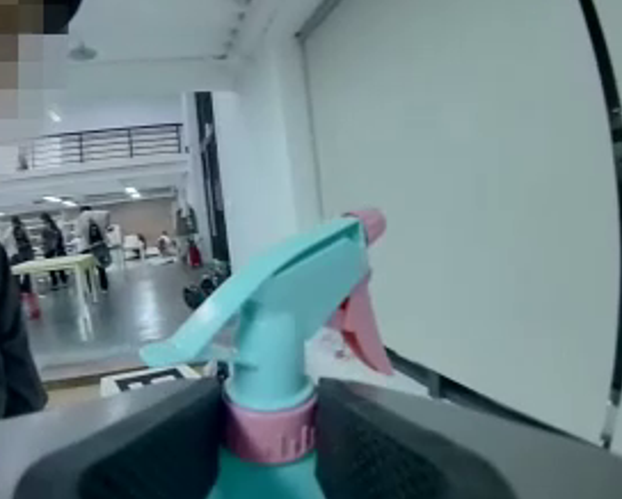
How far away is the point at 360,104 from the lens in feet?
5.704

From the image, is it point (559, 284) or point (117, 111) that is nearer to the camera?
point (559, 284)

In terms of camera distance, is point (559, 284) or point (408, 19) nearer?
point (559, 284)

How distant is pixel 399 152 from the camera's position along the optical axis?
154.9 cm

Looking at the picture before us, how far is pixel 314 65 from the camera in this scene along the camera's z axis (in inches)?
81.85

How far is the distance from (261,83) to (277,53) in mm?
359

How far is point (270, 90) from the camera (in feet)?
7.615

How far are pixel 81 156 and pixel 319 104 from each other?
5.005 meters

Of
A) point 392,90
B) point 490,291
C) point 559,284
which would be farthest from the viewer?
point 392,90

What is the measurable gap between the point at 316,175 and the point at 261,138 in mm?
666

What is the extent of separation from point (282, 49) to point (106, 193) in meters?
4.704

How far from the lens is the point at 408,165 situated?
1.511 m

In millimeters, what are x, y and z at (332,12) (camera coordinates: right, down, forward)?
(158, -1372, 1750)

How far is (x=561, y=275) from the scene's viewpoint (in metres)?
0.968

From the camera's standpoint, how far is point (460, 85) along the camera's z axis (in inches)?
45.41

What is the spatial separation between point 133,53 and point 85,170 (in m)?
3.534

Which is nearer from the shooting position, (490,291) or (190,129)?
(490,291)

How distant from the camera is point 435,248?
146.1 centimetres

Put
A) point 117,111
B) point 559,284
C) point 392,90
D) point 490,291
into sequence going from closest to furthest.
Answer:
point 559,284
point 490,291
point 392,90
point 117,111

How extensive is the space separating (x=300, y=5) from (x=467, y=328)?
6.529 ft

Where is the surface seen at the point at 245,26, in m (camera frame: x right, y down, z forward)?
(-0.474, -1.721, 2.306)

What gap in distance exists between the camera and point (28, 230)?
15.529ft

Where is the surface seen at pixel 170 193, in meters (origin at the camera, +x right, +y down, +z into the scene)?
(-2.525, -0.988, 5.820)
